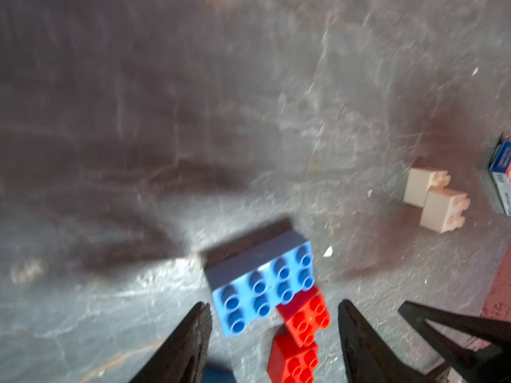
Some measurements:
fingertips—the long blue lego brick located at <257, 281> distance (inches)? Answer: 0.9 inches
